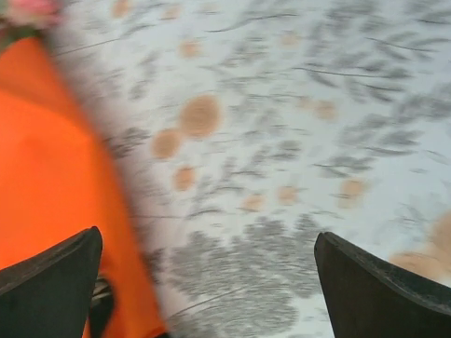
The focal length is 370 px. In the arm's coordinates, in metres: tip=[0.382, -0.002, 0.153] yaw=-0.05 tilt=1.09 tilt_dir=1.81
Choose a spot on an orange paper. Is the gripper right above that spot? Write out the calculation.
Orange paper: pixel (45, 179)
Where the gripper would land: (299, 243)
Gap right in the picture: about -0.216 m
Gap up in the picture: about 0.057 m
Picture right, in the arm's axes = (cos(yaw), sin(yaw)) = (cos(-0.05), sin(-0.05)) = (0.999, -0.050)
Picture up, in the arm's axes = (-sin(yaw), cos(yaw)) = (0.050, 0.999)
Move = gap right * picture right + gap up * picture up = -0.216 * (0.999, -0.050) + 0.057 * (0.050, 0.999) = (-0.213, 0.068) m
Goal = tip + move = (0.382, -0.002) + (-0.213, 0.068) = (0.169, 0.066) m
Distance to move = sqrt((-0.213)^2 + 0.068^2) = 0.224 m
Lined up (within 0.02 m)? 0.224 >= 0.02, so no
